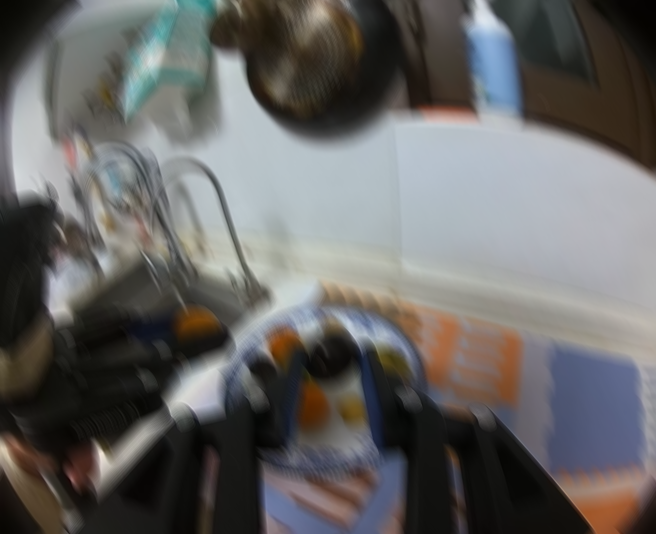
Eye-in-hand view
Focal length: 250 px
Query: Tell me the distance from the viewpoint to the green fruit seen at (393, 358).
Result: 0.223 m
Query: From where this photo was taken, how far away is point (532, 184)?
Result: 0.194 m
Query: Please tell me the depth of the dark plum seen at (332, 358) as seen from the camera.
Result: 0.113 m
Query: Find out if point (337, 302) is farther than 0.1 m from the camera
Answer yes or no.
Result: yes
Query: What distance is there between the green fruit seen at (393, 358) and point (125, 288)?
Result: 0.771 m
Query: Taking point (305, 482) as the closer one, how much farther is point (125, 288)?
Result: 0.409 m
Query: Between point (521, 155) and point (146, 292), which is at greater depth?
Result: point (146, 292)
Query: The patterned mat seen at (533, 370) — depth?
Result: 0.211 m
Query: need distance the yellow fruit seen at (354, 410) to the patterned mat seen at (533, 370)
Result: 0.214 m
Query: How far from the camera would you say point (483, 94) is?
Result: 0.177 m
